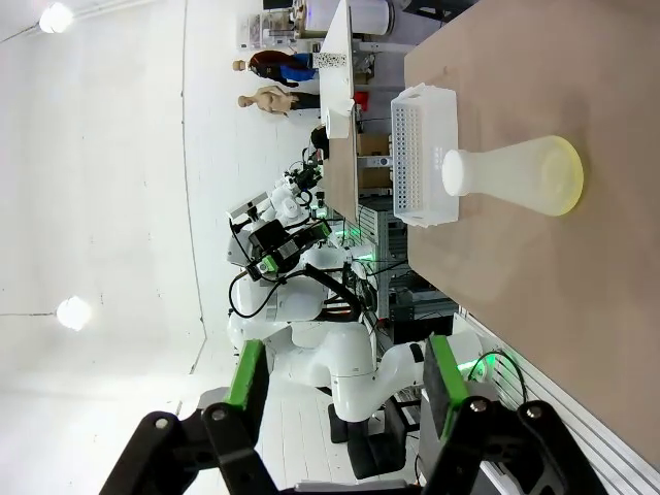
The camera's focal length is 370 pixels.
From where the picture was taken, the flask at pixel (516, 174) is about 35.3 cm away.
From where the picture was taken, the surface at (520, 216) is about 52.3 cm away.
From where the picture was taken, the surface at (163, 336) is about 462.8 cm away.
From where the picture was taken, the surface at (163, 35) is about 377.3 cm away.
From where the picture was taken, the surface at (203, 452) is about 9.9 cm away.
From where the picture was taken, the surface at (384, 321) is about 206.6 cm away.
